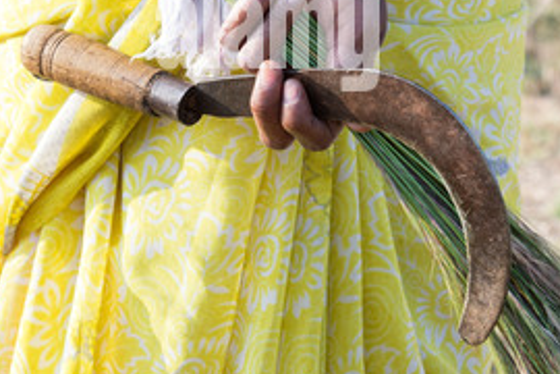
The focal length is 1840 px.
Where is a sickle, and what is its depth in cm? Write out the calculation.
Position in the image: (326, 102)
Edge pixels: (36, 28), (505, 210)
Span in the image = √((505 - 36)² + (210 - 28)²) = 503 px
Physical span ≈ 24.9 cm
Depth = focal length · physical span / span in the image = 1840 · 24.9 / 503 = 91.1 cm
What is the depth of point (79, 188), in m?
1.002
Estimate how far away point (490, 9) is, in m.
1.065
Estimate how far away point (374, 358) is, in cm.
103.9
